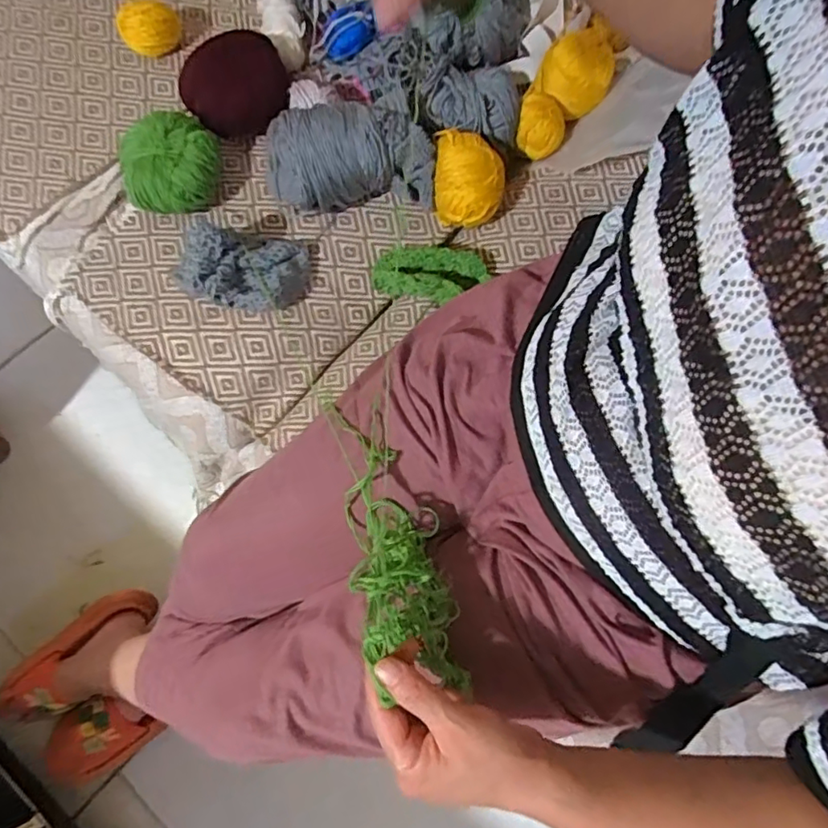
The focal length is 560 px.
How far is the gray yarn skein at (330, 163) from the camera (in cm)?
54.8
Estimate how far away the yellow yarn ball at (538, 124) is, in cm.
58.3
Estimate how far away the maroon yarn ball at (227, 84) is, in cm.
58.1
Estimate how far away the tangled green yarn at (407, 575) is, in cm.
41.2
